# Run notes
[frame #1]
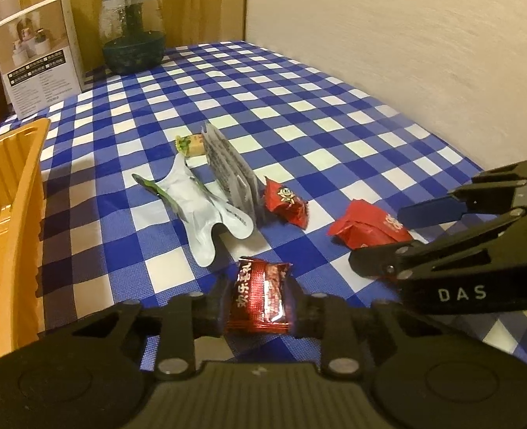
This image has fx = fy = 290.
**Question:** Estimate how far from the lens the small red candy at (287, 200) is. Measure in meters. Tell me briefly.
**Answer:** Close to 0.198 meters.

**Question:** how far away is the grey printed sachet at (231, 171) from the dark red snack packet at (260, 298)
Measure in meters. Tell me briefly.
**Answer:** Roughly 0.085 meters in a straight line.

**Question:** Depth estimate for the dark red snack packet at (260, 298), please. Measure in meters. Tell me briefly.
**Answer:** 0.151 meters.

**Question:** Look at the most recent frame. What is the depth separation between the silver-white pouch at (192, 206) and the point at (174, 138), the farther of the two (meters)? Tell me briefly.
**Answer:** By about 0.103 meters.

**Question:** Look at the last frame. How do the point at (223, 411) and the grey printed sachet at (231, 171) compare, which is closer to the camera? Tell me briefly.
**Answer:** The point at (223, 411), I think.

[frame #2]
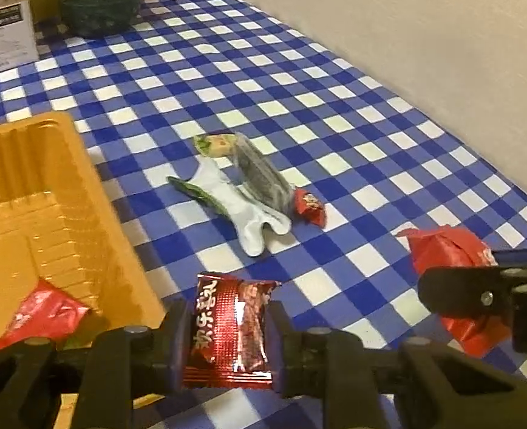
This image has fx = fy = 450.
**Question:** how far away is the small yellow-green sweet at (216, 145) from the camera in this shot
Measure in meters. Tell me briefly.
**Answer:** 0.440 meters.

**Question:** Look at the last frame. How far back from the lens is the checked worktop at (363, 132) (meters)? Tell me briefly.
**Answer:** Roughly 0.511 meters.

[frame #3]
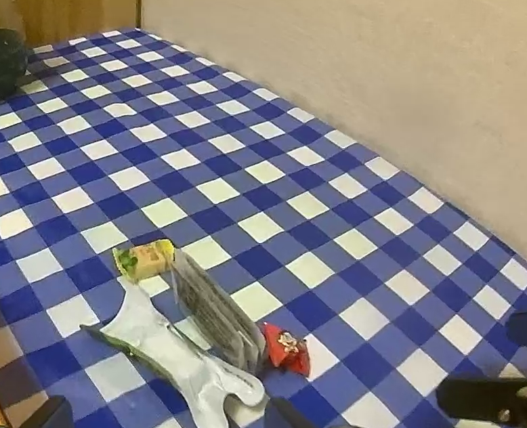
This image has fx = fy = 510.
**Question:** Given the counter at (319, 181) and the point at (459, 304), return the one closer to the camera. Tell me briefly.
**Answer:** Should be the point at (459, 304).

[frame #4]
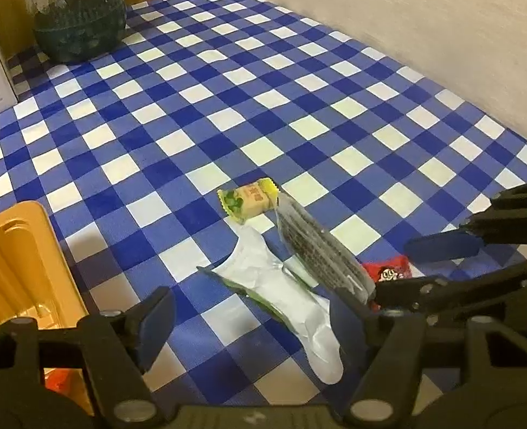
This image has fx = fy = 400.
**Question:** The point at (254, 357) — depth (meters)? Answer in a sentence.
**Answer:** It's about 0.232 meters away.

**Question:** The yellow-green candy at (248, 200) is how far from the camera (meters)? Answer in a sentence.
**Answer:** The yellow-green candy at (248, 200) sits about 0.297 meters away.

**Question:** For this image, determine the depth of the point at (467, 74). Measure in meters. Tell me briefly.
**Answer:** Around 0.392 meters.

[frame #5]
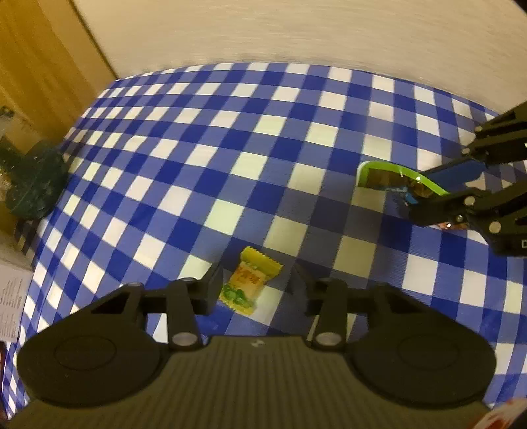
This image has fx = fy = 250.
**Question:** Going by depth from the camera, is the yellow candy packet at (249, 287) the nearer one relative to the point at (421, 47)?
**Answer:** yes

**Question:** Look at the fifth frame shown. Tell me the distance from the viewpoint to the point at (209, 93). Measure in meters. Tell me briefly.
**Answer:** 0.298 meters from the camera.

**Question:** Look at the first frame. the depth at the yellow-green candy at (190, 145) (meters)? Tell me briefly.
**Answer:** 0.265 meters or so.

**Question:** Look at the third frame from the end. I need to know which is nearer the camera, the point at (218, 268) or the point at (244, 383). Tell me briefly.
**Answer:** the point at (244, 383)

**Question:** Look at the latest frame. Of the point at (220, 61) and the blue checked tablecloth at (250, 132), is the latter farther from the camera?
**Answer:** no

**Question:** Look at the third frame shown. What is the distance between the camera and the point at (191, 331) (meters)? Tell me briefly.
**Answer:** About 0.314 meters.

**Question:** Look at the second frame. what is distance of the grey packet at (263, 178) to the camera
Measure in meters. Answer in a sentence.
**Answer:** It's about 0.369 meters away.

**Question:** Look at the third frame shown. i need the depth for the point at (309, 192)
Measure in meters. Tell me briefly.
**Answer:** About 0.454 meters from the camera.

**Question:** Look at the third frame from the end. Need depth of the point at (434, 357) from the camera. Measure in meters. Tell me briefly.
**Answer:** 0.330 meters from the camera.

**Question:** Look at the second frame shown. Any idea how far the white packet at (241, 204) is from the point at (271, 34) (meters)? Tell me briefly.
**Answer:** roughly 0.409 meters

